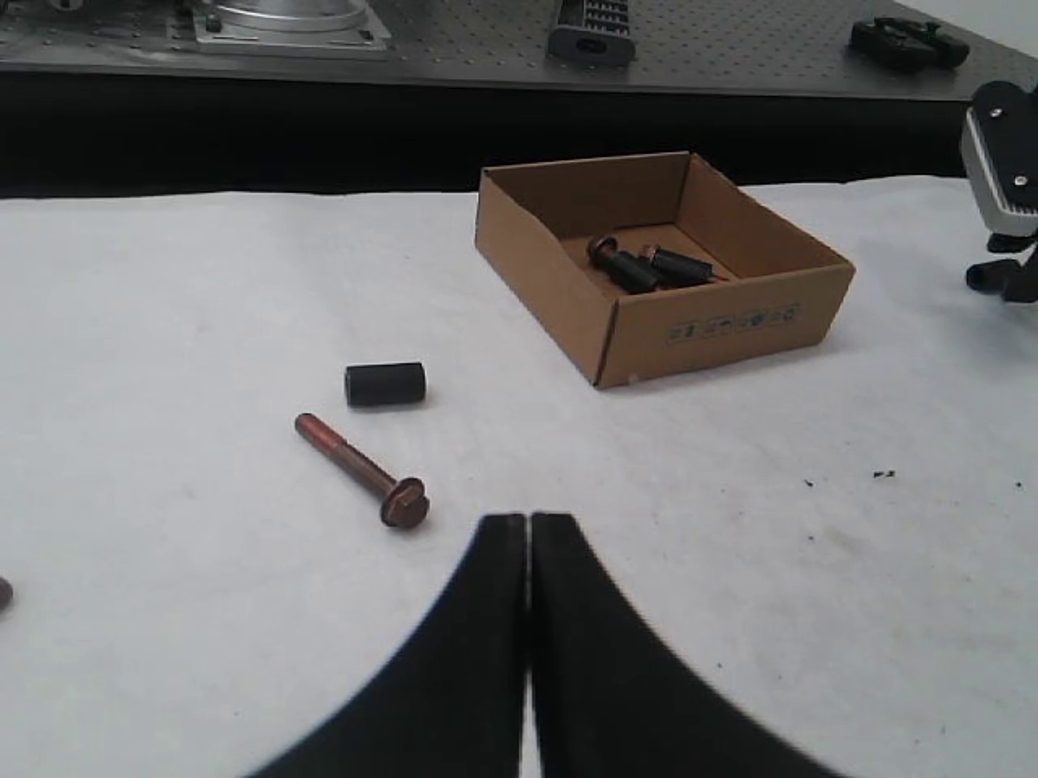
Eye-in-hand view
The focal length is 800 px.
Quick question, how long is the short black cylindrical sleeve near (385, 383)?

34 mm.

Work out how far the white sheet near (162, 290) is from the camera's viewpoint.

396 mm.

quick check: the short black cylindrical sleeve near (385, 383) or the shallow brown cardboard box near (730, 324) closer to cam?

The short black cylindrical sleeve.

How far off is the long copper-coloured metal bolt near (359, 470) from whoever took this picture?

303 mm.

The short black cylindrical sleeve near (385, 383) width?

18 mm.

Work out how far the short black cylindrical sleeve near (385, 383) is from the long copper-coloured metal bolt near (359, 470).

51 mm.

